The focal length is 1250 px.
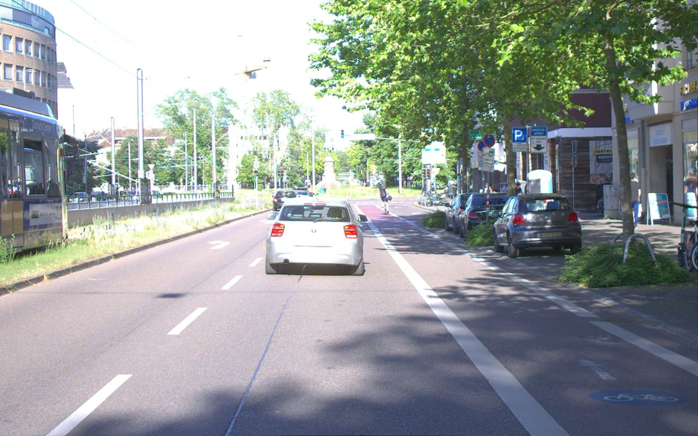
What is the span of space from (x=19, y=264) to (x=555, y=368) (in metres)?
12.5

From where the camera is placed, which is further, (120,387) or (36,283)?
(36,283)

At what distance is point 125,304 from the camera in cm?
1747

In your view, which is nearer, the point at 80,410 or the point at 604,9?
the point at 80,410

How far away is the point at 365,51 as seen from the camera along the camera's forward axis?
37962mm

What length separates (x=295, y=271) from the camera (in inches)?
867

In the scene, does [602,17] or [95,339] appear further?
[602,17]

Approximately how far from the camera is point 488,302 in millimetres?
18503

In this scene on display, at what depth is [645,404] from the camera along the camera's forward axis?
31.0ft

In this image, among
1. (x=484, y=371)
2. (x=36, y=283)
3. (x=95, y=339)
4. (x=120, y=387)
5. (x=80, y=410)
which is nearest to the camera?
(x=80, y=410)

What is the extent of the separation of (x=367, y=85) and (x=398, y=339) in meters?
19.3

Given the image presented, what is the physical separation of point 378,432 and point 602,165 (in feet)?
187

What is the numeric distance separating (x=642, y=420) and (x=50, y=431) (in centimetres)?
407

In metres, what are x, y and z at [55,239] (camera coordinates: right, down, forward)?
(-5.93, 0.53, 25.36)

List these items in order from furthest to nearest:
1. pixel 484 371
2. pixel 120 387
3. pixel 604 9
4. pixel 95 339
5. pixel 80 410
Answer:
pixel 604 9 > pixel 95 339 > pixel 484 371 > pixel 120 387 > pixel 80 410

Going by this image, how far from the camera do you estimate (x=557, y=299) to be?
62.7 ft

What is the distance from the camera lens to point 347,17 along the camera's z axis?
3308 centimetres

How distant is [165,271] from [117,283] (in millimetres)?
3037

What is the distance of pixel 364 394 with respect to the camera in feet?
31.9

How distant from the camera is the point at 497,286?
2146cm

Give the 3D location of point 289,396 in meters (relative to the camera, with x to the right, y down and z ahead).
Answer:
(-0.45, 1.41, 9.64)

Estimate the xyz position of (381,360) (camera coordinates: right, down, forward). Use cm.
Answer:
(33, 140, 1196)

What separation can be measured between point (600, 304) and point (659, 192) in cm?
2827
